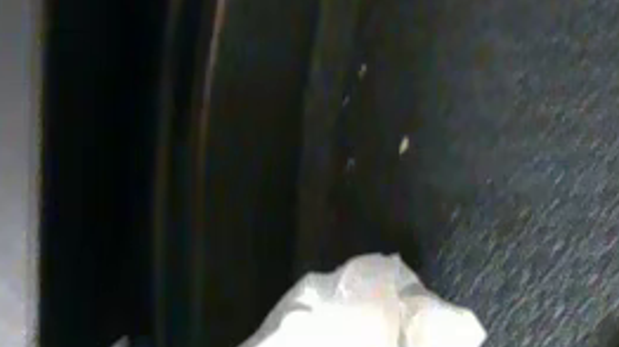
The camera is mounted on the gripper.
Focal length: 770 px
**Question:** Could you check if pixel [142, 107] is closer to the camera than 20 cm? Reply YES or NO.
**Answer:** YES.

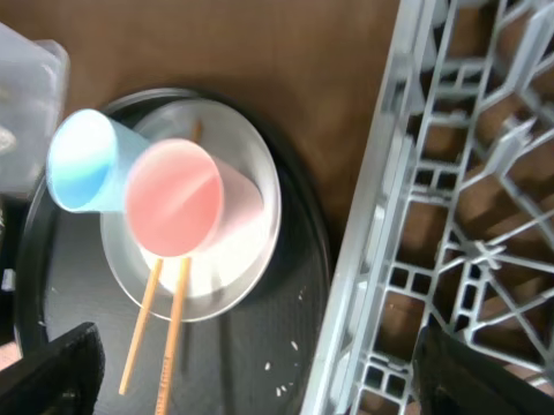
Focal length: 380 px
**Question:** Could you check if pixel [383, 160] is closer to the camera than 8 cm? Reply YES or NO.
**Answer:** NO.

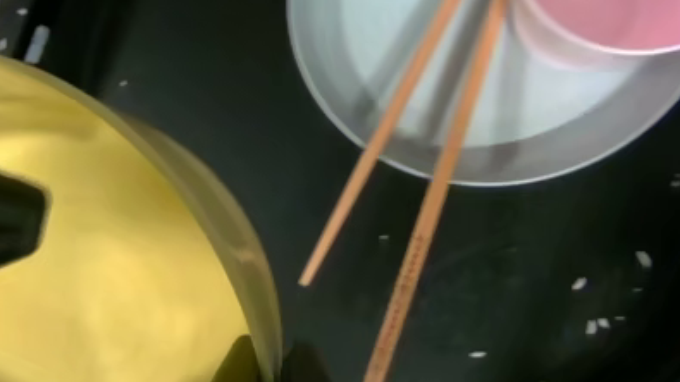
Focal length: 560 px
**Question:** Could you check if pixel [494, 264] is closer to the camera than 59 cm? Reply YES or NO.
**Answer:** YES.

